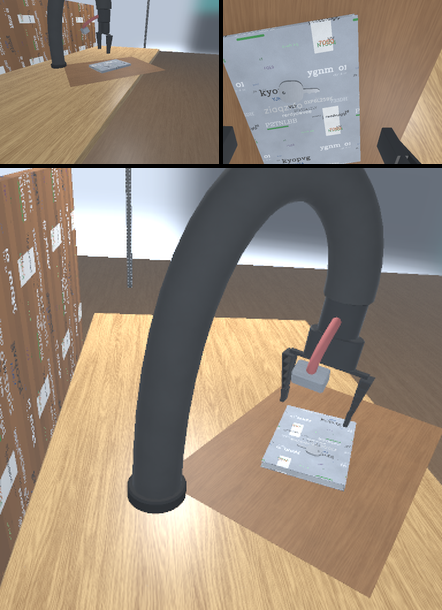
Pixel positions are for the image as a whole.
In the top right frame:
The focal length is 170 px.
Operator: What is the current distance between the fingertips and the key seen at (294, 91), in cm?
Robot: around 7.8 cm
